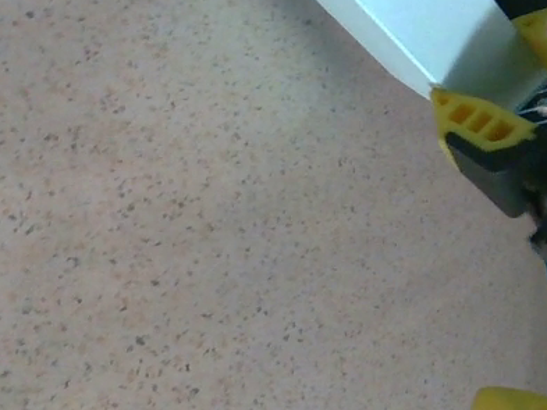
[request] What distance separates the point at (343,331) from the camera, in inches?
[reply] 13.4 inches.
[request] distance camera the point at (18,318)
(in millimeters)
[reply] 189 millimeters.
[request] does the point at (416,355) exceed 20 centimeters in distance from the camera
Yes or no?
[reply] Yes.
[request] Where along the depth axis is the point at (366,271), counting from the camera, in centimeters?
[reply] 37.3 centimeters.
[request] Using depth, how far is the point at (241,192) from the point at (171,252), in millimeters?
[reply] 60 millimeters.
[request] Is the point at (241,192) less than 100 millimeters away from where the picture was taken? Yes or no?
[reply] No.
